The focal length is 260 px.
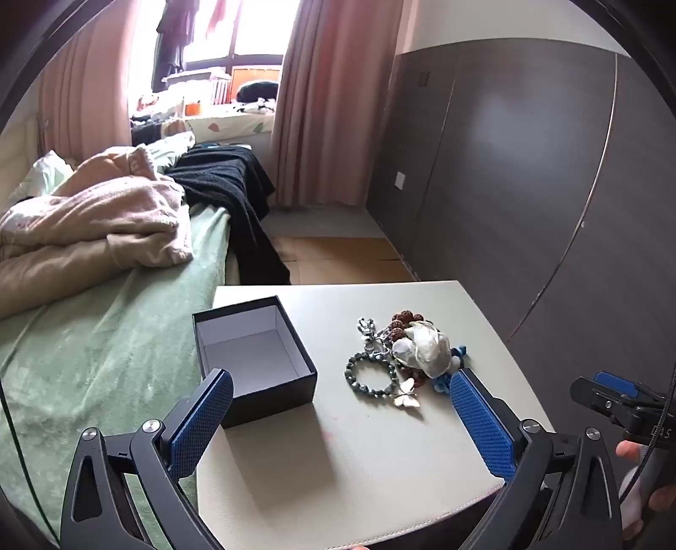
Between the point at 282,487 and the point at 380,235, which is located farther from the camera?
the point at 380,235

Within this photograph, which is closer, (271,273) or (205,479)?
(205,479)

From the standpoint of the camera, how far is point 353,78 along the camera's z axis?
110.6 cm

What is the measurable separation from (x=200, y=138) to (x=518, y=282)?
5.677 ft

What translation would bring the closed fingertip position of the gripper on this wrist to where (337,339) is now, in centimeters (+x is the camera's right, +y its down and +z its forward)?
(-0.3, 2.3, 19.4)

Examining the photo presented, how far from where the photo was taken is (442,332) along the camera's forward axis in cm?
35.8

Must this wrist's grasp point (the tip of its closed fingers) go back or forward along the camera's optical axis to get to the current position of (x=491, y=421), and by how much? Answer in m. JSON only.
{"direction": "back", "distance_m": 0.062}

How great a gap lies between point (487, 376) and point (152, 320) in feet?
1.529

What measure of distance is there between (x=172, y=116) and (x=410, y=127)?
1.684m

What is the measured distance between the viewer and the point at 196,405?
75mm

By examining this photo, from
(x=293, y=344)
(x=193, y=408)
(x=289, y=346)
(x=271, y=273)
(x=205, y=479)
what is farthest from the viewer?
(x=271, y=273)

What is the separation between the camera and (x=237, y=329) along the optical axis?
28.5 centimetres

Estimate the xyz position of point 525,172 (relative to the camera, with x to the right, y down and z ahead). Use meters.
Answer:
(0.538, -0.351, 0.552)

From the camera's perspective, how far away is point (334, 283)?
1100 mm

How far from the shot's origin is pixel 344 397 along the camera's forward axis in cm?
26.3

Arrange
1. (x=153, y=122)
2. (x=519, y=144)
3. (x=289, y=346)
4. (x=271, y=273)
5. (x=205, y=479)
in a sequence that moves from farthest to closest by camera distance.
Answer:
(x=153, y=122) > (x=271, y=273) > (x=519, y=144) > (x=289, y=346) > (x=205, y=479)

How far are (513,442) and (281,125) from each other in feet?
5.094

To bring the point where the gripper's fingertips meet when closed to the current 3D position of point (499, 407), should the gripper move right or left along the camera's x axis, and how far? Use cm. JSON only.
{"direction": "right", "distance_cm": 5.6}

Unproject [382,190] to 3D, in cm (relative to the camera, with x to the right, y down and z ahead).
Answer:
(25.8, -63.2, 149.3)

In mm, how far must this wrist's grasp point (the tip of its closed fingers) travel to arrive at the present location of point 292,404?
137

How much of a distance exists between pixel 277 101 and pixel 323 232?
80.7 centimetres

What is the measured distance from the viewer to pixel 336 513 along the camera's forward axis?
16.5cm

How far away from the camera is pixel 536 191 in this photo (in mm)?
530

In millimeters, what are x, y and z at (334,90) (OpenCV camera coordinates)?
(-29, -1137, 1131)

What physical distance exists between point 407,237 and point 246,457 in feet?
4.020

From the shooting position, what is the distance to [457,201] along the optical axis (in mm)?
873

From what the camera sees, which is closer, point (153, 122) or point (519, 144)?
point (519, 144)
